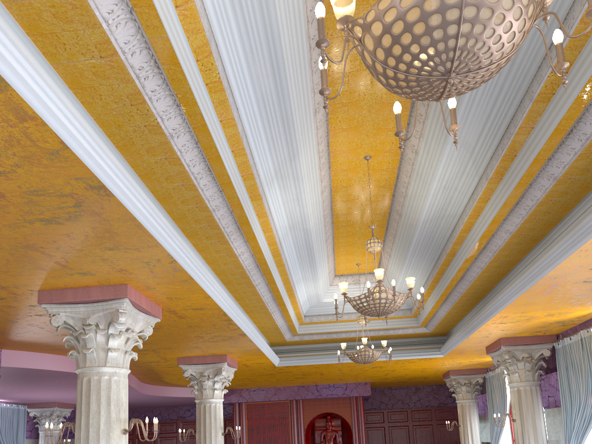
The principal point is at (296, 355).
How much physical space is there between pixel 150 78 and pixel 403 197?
4.49 m

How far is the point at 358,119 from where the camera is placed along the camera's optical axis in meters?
5.52

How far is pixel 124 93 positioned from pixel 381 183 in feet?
14.3

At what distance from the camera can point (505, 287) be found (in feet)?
24.5

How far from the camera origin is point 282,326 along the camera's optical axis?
34.6ft

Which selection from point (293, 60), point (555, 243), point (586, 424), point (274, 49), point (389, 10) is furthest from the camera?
point (586, 424)

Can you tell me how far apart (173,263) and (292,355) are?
7.35 m

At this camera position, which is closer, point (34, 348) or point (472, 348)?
point (34, 348)

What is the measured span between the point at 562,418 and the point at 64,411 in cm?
1416

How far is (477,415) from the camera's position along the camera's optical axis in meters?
14.5

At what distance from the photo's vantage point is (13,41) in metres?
2.32

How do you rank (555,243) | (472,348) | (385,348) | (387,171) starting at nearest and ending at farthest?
(555,243)
(387,171)
(472,348)
(385,348)

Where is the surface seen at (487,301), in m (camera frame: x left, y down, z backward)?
(-3.31, -0.92, -8.54)

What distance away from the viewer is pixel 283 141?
5027 millimetres

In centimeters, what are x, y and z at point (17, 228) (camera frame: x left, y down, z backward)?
(225, -102, -400)

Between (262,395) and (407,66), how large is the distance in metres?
15.1

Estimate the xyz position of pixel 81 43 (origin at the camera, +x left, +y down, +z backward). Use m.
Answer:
(1.25, -1.82, -2.89)

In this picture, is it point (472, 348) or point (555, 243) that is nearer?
point (555, 243)

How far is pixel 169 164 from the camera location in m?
4.18

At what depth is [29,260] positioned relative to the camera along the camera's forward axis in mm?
4675

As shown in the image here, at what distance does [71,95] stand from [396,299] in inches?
147

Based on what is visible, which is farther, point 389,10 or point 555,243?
point 555,243

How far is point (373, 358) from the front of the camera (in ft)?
30.5
